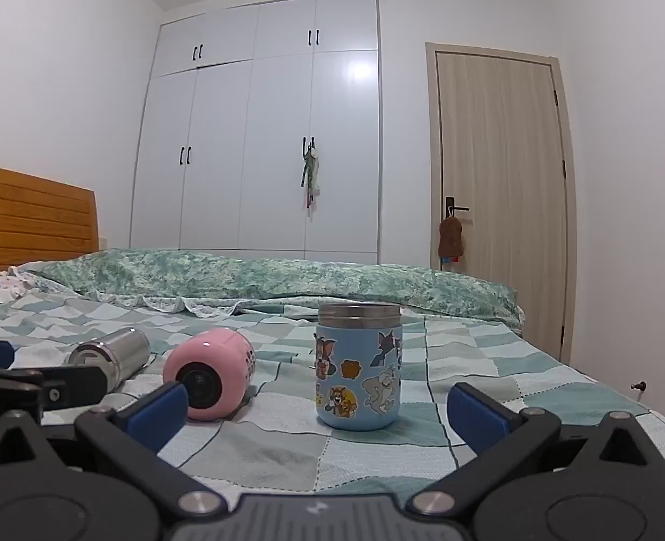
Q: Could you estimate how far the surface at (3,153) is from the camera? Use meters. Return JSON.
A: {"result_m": 1.411}
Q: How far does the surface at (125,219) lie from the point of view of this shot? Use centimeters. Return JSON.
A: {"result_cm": 249.1}
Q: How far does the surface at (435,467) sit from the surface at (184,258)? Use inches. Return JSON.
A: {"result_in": 52.3}
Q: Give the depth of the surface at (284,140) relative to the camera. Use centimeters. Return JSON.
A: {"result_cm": 237.9}
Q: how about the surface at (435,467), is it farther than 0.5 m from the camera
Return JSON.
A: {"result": false}
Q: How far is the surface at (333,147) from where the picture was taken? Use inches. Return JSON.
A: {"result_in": 91.7}
